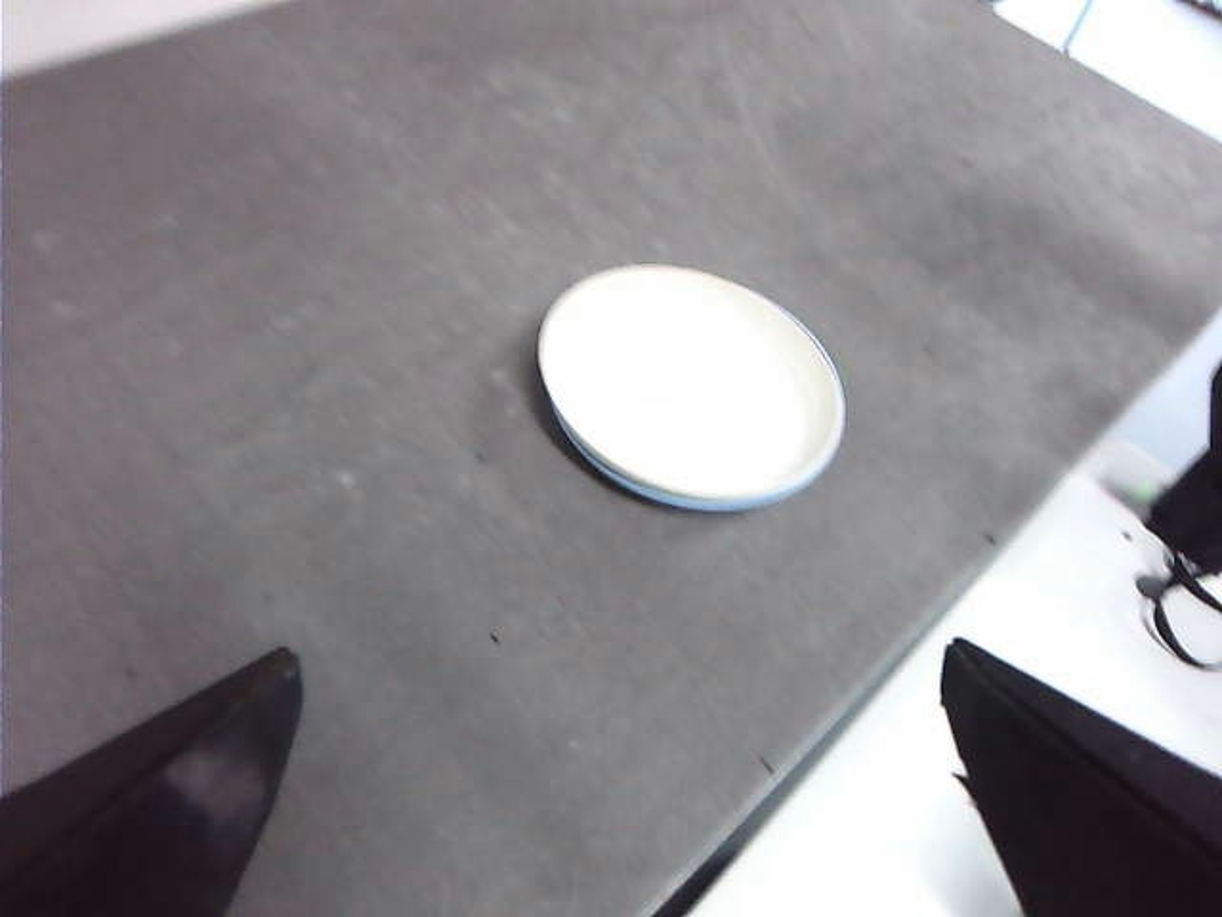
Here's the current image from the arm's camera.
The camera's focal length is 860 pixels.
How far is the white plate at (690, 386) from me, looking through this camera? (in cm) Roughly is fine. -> 59cm.
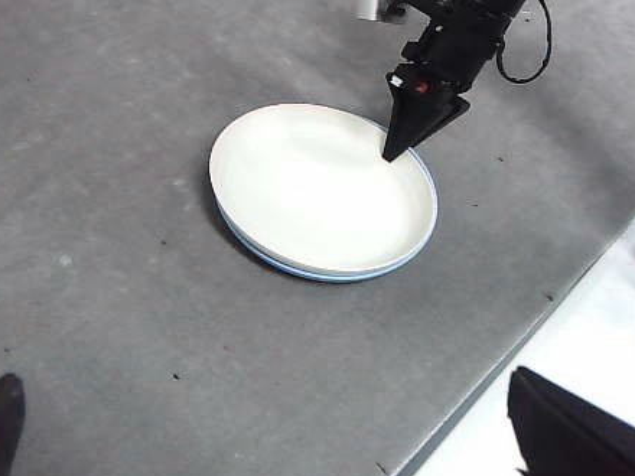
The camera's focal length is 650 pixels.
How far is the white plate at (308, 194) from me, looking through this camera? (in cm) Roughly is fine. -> 59cm.
